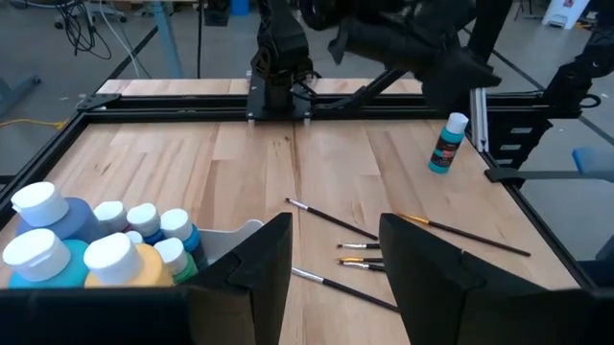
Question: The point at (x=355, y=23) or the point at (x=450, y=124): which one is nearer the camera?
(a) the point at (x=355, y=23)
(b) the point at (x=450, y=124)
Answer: a

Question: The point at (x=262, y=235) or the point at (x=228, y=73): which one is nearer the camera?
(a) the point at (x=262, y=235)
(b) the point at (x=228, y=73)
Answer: a

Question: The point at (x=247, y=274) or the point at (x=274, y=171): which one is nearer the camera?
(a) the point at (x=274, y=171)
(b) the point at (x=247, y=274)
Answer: b

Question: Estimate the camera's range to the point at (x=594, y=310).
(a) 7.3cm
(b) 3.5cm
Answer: b

